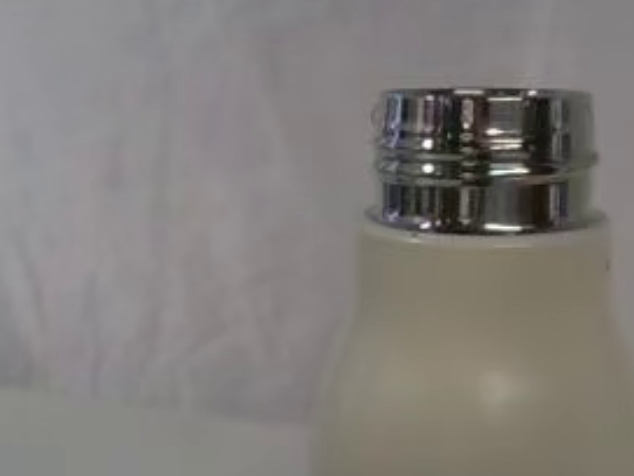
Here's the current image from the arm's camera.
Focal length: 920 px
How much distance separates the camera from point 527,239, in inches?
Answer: Estimated at 6 in.
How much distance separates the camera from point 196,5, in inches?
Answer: Estimated at 26 in.
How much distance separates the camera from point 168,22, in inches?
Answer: Estimated at 26 in.
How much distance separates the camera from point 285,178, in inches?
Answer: Estimated at 26 in.
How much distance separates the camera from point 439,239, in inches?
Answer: Estimated at 6 in.
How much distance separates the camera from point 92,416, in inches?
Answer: Estimated at 25 in.
